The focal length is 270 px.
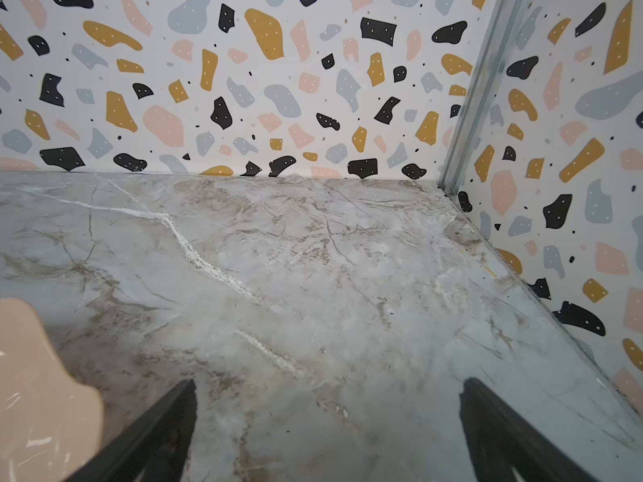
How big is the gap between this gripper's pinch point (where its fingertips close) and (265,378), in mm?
124

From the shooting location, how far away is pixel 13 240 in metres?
0.300

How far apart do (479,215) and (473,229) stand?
4.15 inches

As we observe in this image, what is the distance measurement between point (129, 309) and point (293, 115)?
33.9 cm

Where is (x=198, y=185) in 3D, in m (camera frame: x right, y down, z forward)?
(-0.184, -0.078, 0.412)

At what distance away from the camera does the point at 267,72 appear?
403mm

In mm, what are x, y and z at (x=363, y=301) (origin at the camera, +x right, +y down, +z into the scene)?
(41, 54, 262)

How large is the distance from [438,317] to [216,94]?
42.0cm

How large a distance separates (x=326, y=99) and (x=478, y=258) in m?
0.312

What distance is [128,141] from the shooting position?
17.47 inches

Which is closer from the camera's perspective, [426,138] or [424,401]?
[424,401]

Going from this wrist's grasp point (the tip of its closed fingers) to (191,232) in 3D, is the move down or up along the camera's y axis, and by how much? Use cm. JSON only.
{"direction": "up", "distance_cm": 5.9}

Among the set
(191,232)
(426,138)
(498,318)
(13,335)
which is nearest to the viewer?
(13,335)

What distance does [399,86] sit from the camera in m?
0.425

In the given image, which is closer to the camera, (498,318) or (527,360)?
(527,360)

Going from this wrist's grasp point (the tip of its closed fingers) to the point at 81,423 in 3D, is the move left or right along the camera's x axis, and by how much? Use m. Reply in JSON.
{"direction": "left", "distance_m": 0.108}

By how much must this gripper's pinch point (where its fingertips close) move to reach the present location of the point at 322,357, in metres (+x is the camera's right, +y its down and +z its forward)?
(-0.001, 0.037, 0.122)

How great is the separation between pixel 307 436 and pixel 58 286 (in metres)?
0.258

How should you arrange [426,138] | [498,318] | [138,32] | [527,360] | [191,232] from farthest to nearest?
[426,138]
[138,32]
[191,232]
[498,318]
[527,360]

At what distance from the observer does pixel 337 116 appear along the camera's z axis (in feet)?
1.457

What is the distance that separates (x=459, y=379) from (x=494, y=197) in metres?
0.312

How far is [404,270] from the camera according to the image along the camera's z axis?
29.7 cm

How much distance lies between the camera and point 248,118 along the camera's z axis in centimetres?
43.8

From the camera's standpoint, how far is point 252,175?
491 millimetres

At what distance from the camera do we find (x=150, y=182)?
41.1cm

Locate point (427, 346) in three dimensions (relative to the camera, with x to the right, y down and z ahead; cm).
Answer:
(9.0, 8.4, 22.8)
